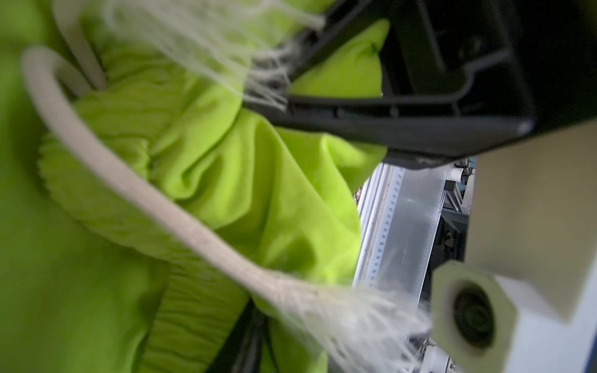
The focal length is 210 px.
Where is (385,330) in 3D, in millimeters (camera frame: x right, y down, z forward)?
(34, 50, 77)

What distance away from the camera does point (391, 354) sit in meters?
0.080

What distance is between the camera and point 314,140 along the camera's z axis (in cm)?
7.0

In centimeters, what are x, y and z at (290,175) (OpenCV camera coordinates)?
(-0.1, -0.3, 7.2)

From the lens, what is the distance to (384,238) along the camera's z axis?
0.344m

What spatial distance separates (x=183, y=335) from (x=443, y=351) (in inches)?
3.51

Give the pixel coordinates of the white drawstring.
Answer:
(129, 180)

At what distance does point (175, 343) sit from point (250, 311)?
0.085 feet

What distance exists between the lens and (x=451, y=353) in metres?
0.071

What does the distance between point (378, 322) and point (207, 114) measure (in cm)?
8.8

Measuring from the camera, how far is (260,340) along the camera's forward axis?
0.218ft

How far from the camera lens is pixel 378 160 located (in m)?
0.080

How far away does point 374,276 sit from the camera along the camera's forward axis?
1.110 ft

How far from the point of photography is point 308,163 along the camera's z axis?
7.2 centimetres
